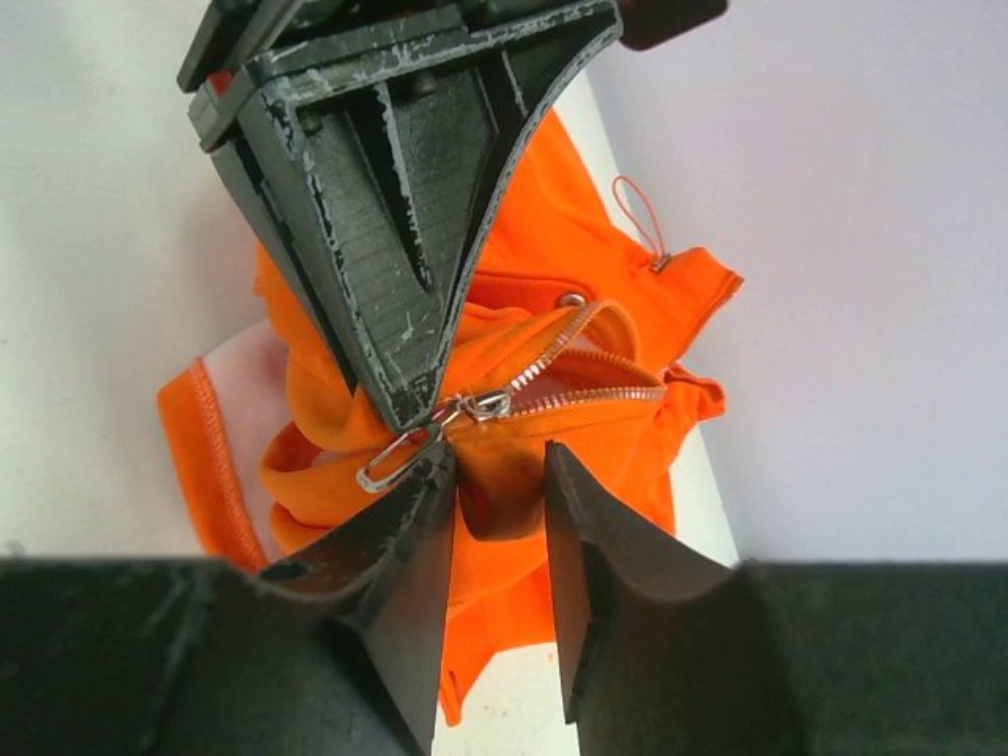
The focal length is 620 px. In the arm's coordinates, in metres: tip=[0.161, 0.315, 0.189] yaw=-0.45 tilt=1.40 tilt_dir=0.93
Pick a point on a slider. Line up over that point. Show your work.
Slider: at (481, 407)
Where the gripper would land: (307, 507)
Offset right in the image ≈ 0.002 m
Offset up in the image ≈ 0.015 m
Image right, in the arm's axes = (cos(yaw), sin(yaw)) = (cos(-0.45), sin(-0.45)) = (0.900, -0.435)
Image up, in the arm's axes = (-sin(yaw), cos(yaw)) = (0.435, 0.900)
Move = offset right × image right + offset up × image up = 0.002 × (0.900, -0.435) + 0.015 × (0.435, 0.900) = (0.008, 0.013) m
Target = tip + move = (0.161, 0.315) + (0.008, 0.013) = (0.169, 0.328) m
Length of the move = √(0.008² + 0.013²) = 0.015 m
Already lined up (within 0.02 m)? 0.015 < 0.02, so yes
